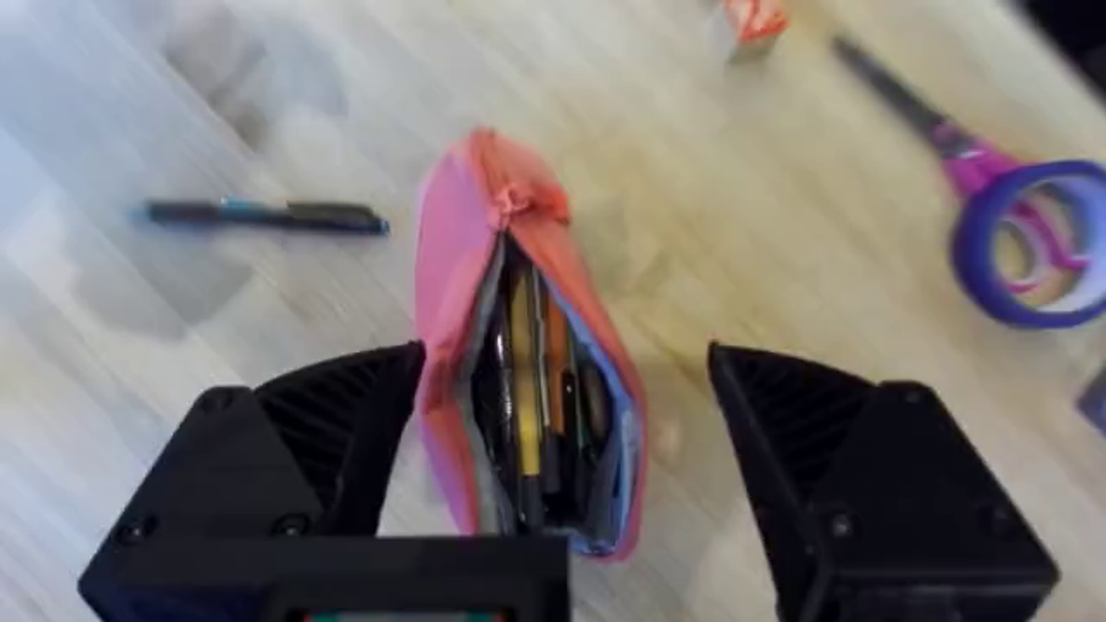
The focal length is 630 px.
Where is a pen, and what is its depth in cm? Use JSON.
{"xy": [268, 215], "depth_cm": 36.0}
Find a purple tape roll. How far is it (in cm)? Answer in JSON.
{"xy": [1037, 242], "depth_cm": 38.2}
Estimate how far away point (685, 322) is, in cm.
37.7
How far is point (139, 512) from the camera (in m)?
0.114
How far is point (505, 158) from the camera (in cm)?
29.3
